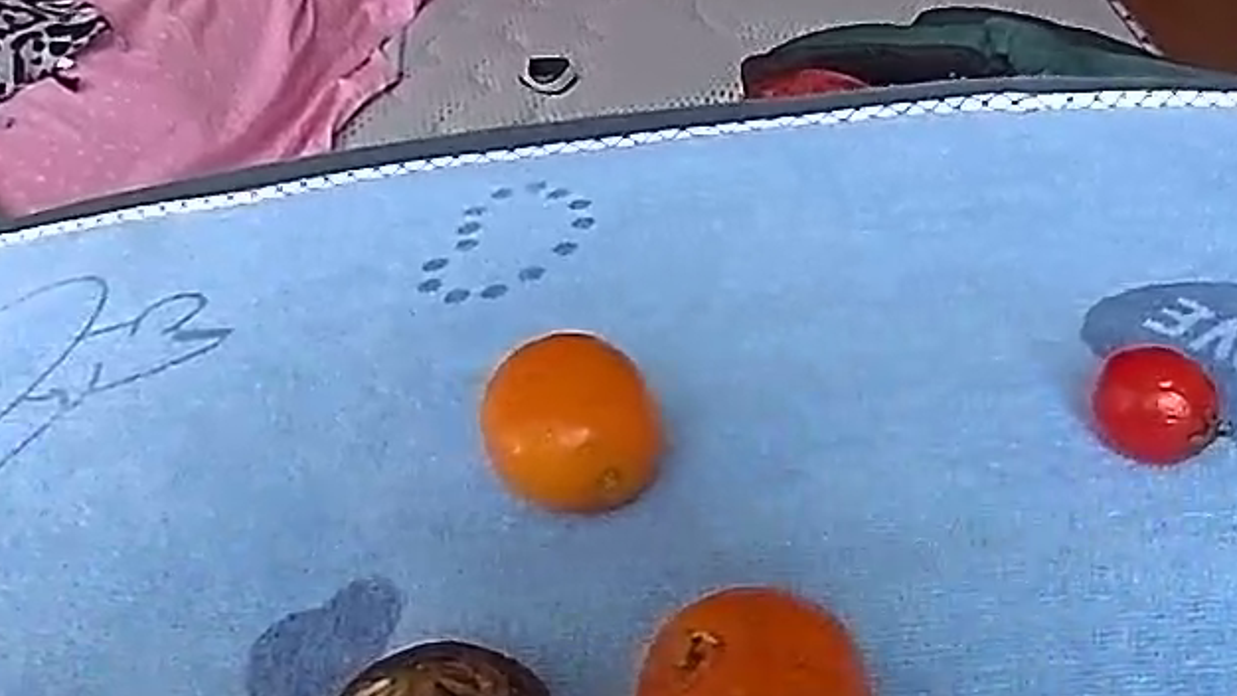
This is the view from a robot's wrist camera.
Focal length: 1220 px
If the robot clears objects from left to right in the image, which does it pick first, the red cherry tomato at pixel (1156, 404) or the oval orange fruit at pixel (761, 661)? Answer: The oval orange fruit.
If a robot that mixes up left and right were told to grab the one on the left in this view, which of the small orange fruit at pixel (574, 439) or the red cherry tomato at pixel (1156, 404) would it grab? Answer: The red cherry tomato.
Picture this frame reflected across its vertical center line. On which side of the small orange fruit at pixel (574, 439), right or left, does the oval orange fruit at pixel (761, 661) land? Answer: Left.
